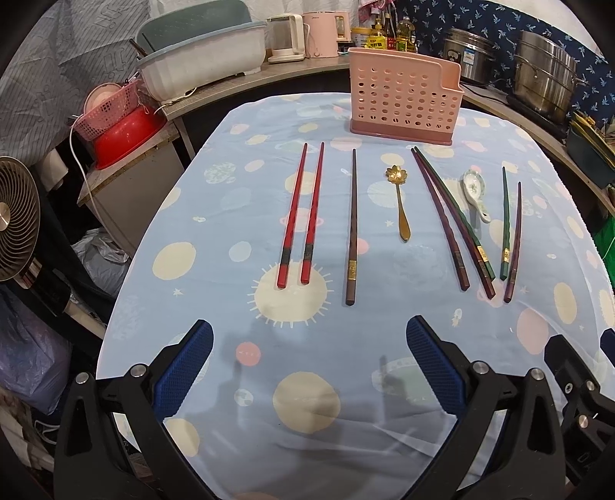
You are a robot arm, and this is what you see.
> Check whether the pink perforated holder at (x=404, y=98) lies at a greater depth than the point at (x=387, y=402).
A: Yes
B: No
A
